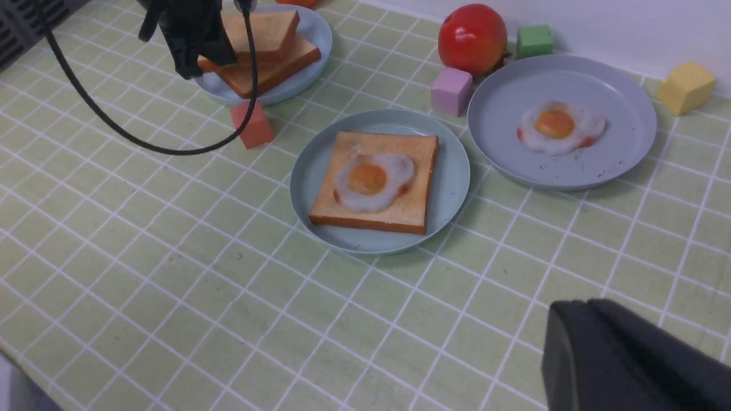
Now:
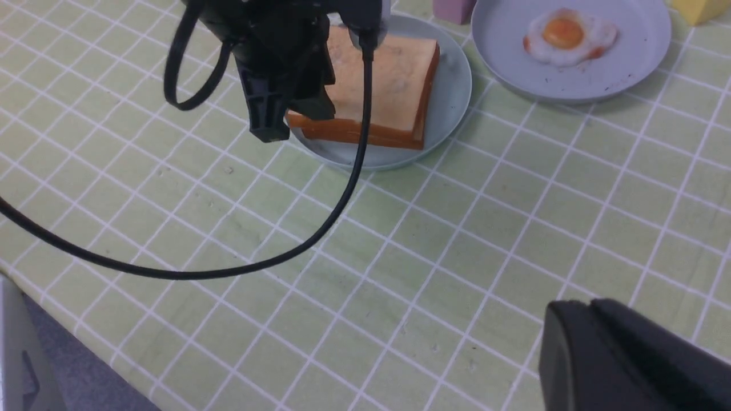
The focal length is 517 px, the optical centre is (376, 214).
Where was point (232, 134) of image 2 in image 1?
[242, 221]
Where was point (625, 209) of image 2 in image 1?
[624, 293]
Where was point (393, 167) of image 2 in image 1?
[397, 252]
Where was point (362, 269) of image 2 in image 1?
[367, 354]
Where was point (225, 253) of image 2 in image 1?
[232, 340]
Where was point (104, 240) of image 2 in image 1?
[114, 327]
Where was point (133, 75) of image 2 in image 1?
[149, 165]
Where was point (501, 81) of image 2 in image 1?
[498, 169]
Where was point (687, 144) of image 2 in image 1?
[681, 228]
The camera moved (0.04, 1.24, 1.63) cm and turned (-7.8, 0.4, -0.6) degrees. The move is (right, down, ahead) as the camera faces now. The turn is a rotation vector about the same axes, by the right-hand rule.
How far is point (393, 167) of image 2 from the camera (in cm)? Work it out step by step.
In image 1: (397, 252)
Lens distortion: small
Corrected for the turn = (397, 252) rotated by (7.8, -0.4, 0.6) degrees = (393, 182)
Parallax in y = 182 - 167 = 15 px
Pixels from centre = 182 - 214 = -32 px
Depth = (focal length * move down - pixels from centre * move ahead) / parallax = (517 * 1.24 - (-32) * 1.63) / 15 = (641.08 - (-52.16)) / 15 = 693.24 / 15 = 46.2 cm
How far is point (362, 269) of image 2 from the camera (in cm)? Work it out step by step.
In image 1: (367, 354)
Lens distortion: small
Corrected for the turn = (367, 354) rotated by (7.8, -0.4, 0.6) degrees = (363, 281)
Parallax in y = 281 - 269 = 12 px
Pixels from centre = 281 - 214 = 67 px
Depth = (focal length * move down - pixels from centre * move ahead) / parallax = (517 * 1.24 - 67 * 1.63) / 12 = (641.08 - 109.21) / 12 = 531.87 / 12 = 44.3 cm
